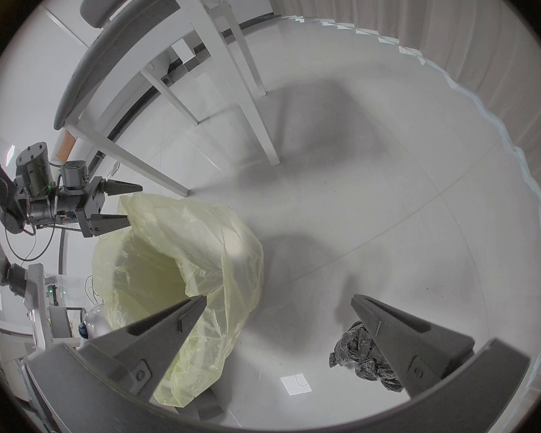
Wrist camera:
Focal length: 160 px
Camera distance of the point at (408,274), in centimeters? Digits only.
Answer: 25
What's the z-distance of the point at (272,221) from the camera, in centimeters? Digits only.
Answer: 38
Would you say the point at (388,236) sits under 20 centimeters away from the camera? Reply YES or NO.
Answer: NO
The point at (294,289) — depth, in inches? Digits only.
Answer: 13
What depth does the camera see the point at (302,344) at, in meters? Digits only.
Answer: 0.28
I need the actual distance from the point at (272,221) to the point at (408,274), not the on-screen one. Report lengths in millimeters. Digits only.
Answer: 339
